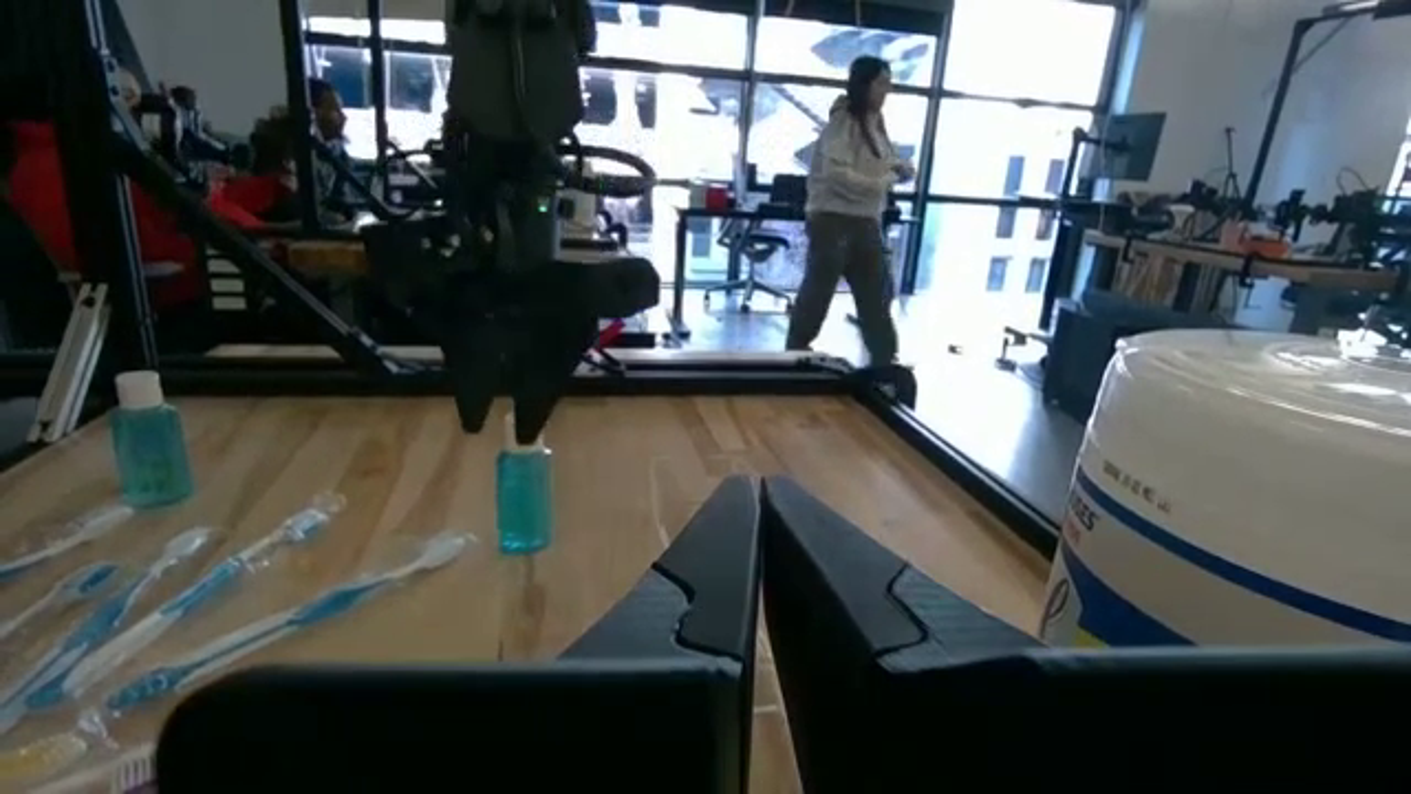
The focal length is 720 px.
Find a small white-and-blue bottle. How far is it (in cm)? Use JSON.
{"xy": [148, 440], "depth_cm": 46.8}
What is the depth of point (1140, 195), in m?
3.566
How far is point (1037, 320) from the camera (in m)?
4.430
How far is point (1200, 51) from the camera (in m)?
4.204
